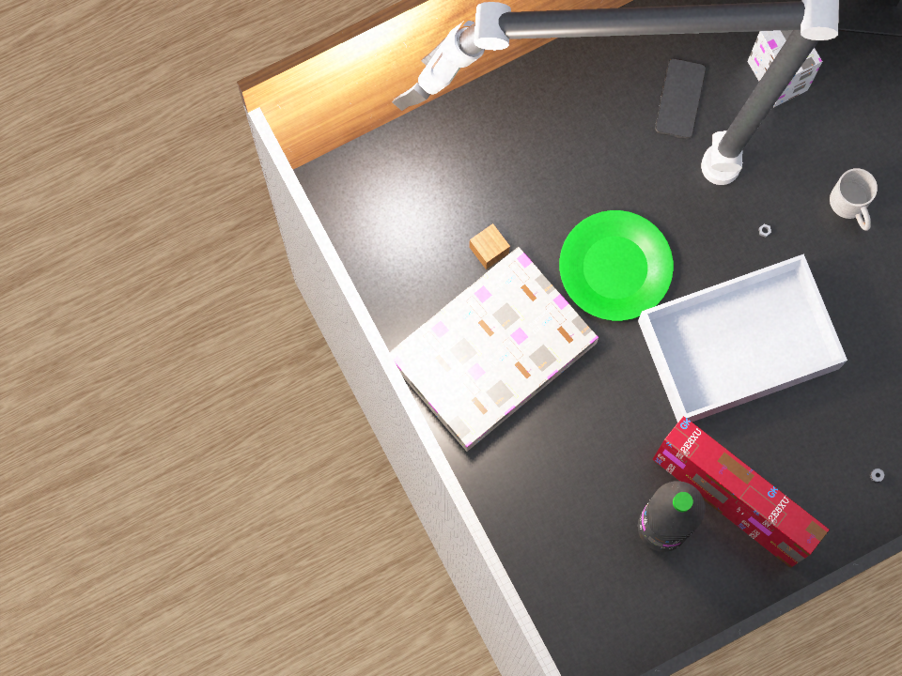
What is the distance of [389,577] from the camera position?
436.1cm

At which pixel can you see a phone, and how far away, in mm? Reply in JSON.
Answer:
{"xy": [680, 99], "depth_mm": 3742}

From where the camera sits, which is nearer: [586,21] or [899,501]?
[586,21]

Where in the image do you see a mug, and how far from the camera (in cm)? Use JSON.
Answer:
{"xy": [854, 195], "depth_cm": 370.8}

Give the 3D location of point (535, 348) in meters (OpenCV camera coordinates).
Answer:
(0.145, 0.019, 3.597)

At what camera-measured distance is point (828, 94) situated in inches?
147.77

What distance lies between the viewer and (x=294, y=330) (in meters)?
4.475

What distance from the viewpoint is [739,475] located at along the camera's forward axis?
11.146ft

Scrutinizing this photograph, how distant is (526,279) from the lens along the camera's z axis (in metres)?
3.624

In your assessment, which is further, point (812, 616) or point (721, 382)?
point (812, 616)

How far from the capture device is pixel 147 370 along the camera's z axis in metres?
4.455

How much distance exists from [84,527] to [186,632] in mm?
312

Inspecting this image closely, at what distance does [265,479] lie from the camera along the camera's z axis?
440.5 cm

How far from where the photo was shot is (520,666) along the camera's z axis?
142.36 inches

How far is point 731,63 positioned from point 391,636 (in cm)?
140.3

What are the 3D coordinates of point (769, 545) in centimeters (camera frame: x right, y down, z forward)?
(54.1, 35.3, 353.2)

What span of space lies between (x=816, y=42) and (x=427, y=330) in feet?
2.952

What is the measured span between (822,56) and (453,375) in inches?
35.37

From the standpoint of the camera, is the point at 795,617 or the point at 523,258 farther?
the point at 795,617
